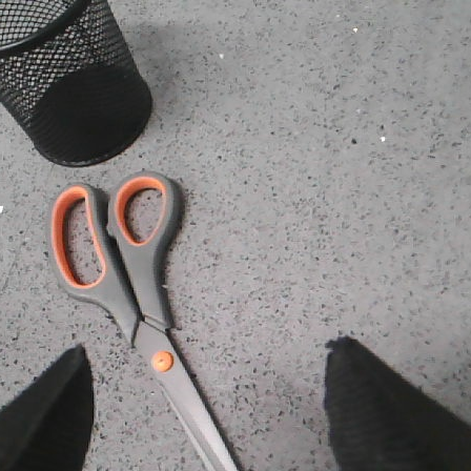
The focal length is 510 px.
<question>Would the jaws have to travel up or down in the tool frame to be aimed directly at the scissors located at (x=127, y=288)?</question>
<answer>Down</answer>
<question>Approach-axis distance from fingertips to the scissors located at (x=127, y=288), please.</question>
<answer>144 mm</answer>
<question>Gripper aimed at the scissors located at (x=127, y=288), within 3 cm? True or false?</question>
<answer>False</answer>
